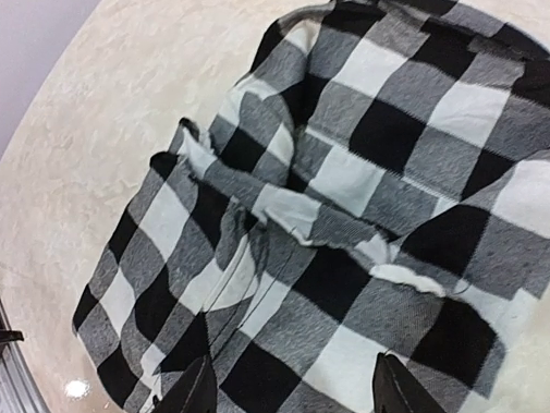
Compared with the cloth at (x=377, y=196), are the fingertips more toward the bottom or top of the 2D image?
bottom
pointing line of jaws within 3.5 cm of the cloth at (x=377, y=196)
no
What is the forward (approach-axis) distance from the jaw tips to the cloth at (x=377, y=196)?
~0.140 m
